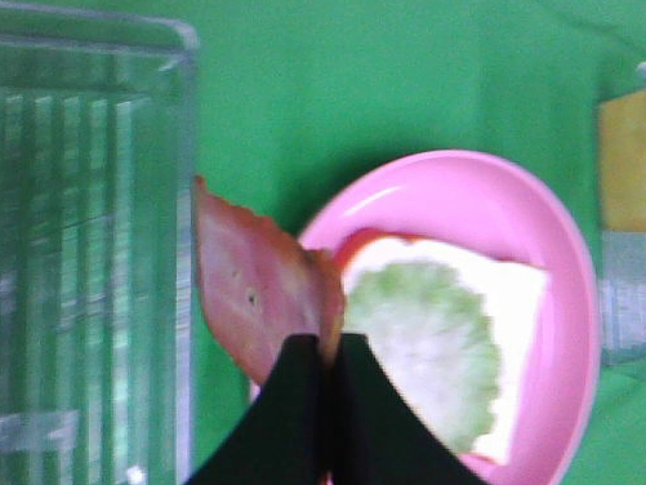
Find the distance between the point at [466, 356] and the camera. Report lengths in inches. about 13.0 in
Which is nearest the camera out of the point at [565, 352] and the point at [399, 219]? the point at [399, 219]
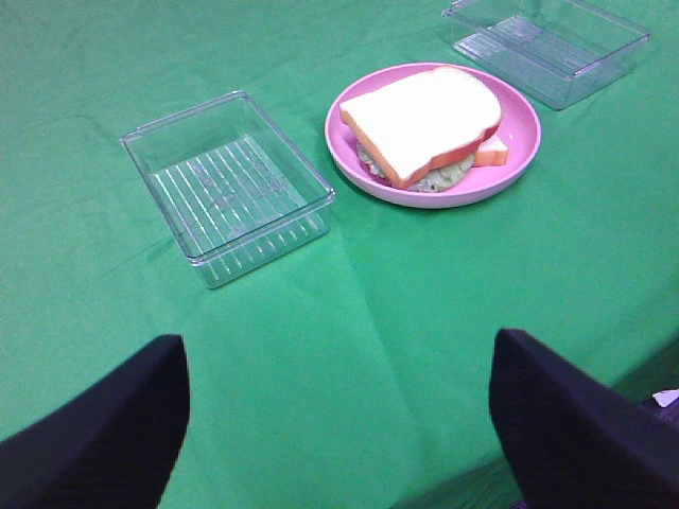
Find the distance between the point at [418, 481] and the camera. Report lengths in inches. about 13.2 in
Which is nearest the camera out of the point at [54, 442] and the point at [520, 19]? the point at [54, 442]
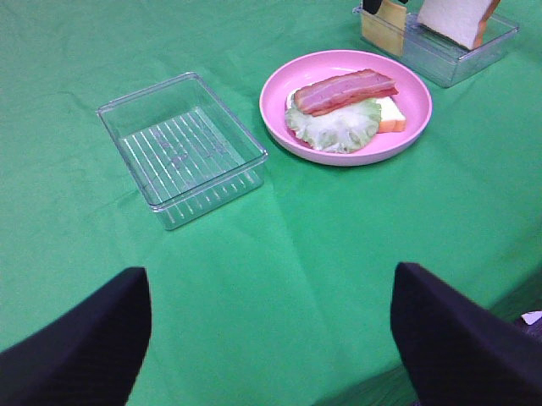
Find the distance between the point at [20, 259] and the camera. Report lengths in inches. about 16.9 in
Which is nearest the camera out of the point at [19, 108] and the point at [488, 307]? the point at [488, 307]
